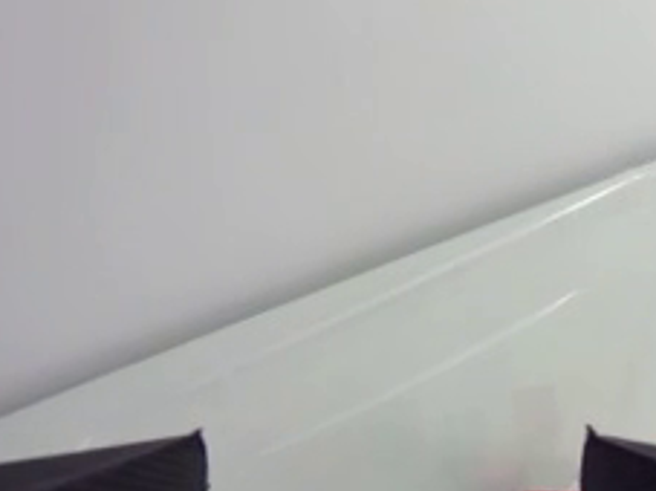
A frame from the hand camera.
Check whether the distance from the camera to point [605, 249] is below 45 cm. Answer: yep
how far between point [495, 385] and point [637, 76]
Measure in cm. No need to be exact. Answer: 41 cm
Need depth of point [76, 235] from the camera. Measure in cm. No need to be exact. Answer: 43 cm
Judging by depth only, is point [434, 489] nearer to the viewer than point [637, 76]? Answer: yep
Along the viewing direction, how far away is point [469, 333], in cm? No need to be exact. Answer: 25 cm
